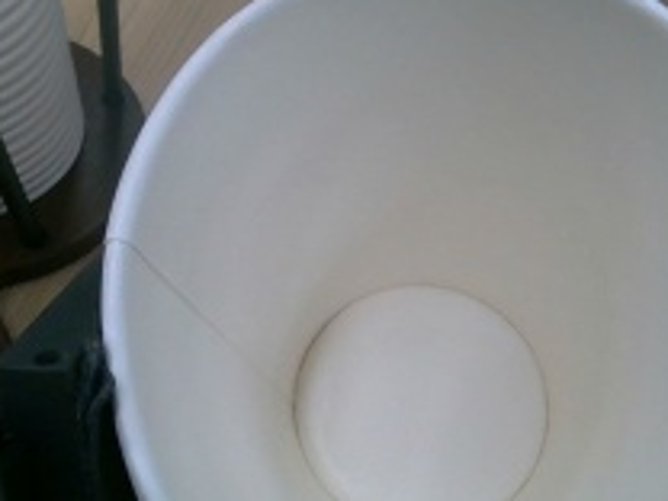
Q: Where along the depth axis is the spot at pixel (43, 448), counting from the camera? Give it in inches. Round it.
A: 3
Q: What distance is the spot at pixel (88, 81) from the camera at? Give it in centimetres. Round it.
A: 26
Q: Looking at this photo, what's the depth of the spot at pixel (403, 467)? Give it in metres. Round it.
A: 0.12
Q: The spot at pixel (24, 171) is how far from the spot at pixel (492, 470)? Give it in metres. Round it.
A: 0.17
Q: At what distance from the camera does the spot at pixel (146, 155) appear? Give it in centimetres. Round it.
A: 8
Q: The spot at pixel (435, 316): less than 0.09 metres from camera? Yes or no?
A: no
